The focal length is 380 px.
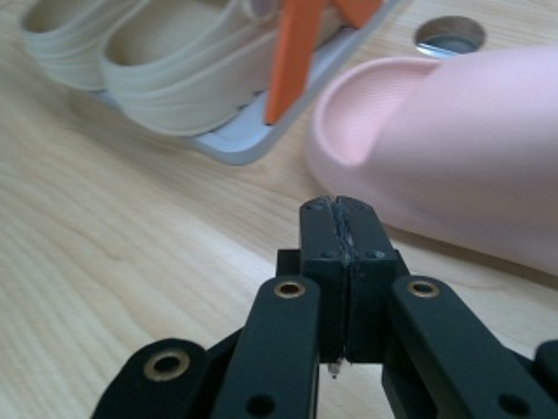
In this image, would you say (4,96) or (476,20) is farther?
(4,96)

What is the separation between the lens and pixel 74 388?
0.638 ft

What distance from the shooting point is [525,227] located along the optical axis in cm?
15.0

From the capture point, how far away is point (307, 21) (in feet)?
0.725

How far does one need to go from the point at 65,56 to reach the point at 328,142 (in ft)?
0.678

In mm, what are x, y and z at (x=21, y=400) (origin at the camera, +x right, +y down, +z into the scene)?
(-129, 96, 198)

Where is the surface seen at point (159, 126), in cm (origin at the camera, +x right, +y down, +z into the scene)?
(-7.4, -5.1, 24.0)

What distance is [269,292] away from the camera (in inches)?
2.83

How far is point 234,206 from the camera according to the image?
0.230 meters

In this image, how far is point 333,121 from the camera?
0.657 ft

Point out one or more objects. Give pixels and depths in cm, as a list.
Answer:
- pink slipper (534,157): 13.2 cm

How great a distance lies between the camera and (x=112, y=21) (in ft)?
0.897

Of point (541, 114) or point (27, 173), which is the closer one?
point (541, 114)

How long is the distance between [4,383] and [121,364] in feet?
0.214

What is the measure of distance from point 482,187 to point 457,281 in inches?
2.05

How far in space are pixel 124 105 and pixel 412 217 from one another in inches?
7.11

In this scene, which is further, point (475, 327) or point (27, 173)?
point (27, 173)

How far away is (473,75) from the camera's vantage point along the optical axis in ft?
0.499
